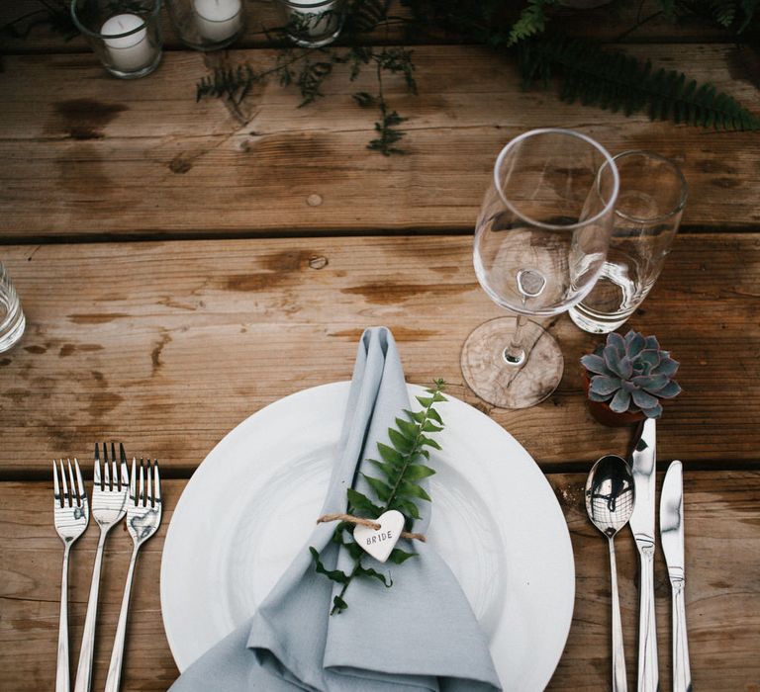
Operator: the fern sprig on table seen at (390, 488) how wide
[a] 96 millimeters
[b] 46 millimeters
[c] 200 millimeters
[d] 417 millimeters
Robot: b
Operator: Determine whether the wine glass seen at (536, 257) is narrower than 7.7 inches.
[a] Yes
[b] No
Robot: a
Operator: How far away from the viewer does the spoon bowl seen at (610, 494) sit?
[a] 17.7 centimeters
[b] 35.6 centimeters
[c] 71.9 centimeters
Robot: c
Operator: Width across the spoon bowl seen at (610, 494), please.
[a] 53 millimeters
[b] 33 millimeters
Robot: b
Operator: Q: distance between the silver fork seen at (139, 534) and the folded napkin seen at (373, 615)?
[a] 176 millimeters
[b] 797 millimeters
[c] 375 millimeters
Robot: a
